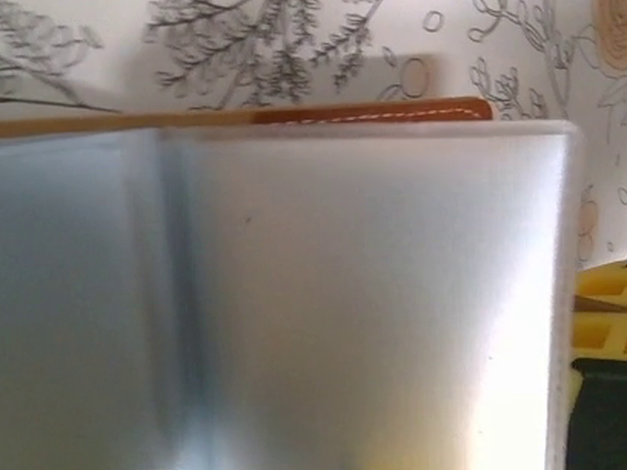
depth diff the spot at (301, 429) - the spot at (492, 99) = -7 cm
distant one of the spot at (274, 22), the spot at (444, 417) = the spot at (274, 22)
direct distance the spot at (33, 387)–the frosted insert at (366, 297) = 5 cm
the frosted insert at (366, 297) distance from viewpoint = 9 cm
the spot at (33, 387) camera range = 9 cm
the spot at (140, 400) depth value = 10 cm
